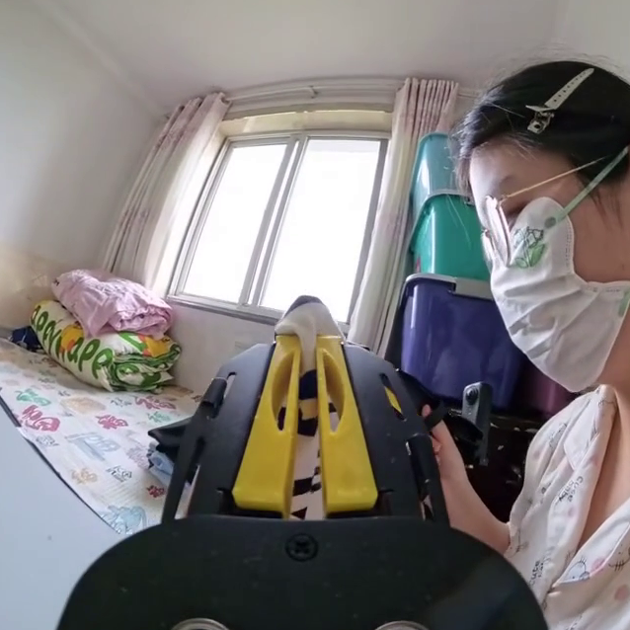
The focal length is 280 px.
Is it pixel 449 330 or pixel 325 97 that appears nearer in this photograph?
pixel 449 330

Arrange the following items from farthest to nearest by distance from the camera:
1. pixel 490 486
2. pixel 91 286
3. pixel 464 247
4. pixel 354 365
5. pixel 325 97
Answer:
pixel 325 97 → pixel 91 286 → pixel 464 247 → pixel 490 486 → pixel 354 365

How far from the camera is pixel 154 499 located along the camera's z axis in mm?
573

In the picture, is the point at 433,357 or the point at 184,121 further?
the point at 184,121

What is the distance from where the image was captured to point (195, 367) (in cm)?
184.1

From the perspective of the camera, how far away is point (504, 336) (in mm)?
786

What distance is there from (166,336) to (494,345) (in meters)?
2.032

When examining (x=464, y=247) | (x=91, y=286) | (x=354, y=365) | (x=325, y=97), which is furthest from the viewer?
(x=325, y=97)

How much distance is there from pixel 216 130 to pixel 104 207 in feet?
4.629

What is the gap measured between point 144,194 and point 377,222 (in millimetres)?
2169

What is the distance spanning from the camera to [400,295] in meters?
1.376

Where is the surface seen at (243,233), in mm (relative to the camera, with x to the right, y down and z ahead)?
(-615, -708, 2301)

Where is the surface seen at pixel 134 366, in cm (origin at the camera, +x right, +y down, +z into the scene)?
(-110.8, 30.7, 147.2)

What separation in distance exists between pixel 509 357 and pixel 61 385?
6.701ft

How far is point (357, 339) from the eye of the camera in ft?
4.569

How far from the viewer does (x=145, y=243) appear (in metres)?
2.060

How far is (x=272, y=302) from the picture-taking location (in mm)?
2093

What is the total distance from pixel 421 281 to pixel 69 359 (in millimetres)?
1916

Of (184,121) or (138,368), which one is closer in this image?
(138,368)

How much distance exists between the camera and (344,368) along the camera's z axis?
0.332 feet

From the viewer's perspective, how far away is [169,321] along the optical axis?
1832 millimetres

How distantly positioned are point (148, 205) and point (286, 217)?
1.286 m

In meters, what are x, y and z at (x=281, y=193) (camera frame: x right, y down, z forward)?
(-0.279, -1.048, 2.253)
